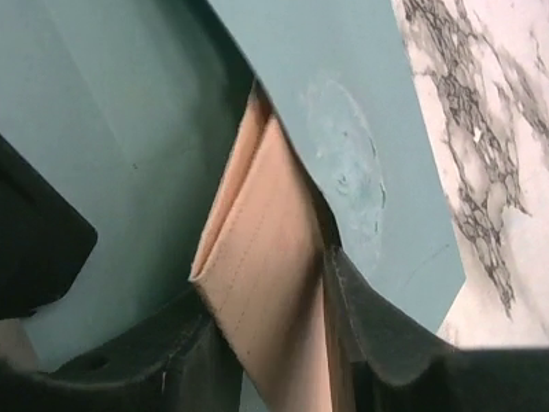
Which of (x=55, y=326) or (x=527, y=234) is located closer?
(x=55, y=326)

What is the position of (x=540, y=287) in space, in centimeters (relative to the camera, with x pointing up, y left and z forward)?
(-4.4, -14.2, 28.1)

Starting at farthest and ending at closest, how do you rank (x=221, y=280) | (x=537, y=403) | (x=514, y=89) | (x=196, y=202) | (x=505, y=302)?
(x=514, y=89) > (x=505, y=302) > (x=196, y=202) > (x=221, y=280) > (x=537, y=403)

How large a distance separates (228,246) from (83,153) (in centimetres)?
6.2

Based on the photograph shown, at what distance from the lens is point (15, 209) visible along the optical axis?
7.6cm

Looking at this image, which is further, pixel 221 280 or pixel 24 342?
pixel 24 342

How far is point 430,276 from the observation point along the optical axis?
0.229 meters

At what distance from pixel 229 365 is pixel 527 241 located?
21.9 cm

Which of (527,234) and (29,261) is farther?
(527,234)

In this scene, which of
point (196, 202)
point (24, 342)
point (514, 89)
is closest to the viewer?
point (24, 342)

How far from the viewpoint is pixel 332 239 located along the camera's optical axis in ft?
0.571

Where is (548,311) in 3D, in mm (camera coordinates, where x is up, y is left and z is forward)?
(-57, -148, 283)

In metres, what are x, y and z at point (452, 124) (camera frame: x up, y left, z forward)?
(0.039, -0.086, 0.254)

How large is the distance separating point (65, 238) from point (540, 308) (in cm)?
26.6

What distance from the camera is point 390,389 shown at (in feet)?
0.140

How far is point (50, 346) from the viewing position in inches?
5.82

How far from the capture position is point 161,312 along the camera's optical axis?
0.097 m

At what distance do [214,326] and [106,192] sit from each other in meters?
0.074

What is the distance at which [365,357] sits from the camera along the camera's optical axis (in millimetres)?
72

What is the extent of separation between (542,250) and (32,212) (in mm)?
278

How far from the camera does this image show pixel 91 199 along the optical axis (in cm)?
15.7

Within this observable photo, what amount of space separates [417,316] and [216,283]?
0.134 metres

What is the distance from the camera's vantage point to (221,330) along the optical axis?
0.354 ft
